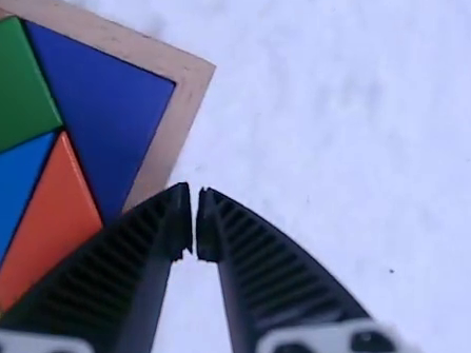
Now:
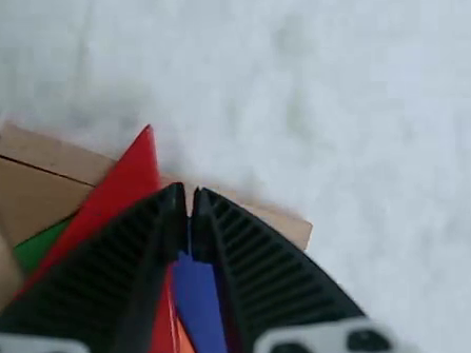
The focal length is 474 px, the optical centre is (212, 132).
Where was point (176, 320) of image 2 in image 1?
[69, 142]
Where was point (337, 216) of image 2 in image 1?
[239, 65]
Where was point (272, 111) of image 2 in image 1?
out of view
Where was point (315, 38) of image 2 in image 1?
out of view
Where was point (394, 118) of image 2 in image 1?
out of view
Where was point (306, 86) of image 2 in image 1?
out of view
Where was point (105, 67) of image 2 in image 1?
out of view
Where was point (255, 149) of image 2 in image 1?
out of view
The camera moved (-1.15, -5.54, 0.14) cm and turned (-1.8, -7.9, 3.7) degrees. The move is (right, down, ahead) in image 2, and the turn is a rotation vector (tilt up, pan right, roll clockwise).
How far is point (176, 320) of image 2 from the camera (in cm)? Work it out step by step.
In image 1: (69, 142)
Lens distortion: small
With the camera's turn undone = (69, 142) rotated by (1.8, 7.9, -3.7) degrees = (138, 134)
Parallax in y = 134 − 320 = -186 px
Pixels from centre = 134 − 132 = 2 px
Depth = (focal length × move down − pixels from centre × move ahead) / parallax = (474 × (-5.54) − 2 × 0.14) / (-186) = (-2625.96 − 0.28) / (-186) = -2626.24 / (-186) = 14.1 cm
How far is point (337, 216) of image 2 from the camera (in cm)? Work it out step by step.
In image 1: (239, 65)
Lens distortion: small
With the camera's turn undone = (239, 65) rotated by (1.8, 7.9, -3.7) degrees = (301, 45)
Parallax in y = 45 − 216 = -171 px
Pixels from centre = 45 − 132 = -87 px
Depth = (focal length × move down − pixels from centre × move ahead) / parallax = (474 × (-5.54) − (-87) × 0.14) / (-171) = (-2625.96 − (-12.18)) / (-171) = -2613.78 / (-171) = 15.3 cm
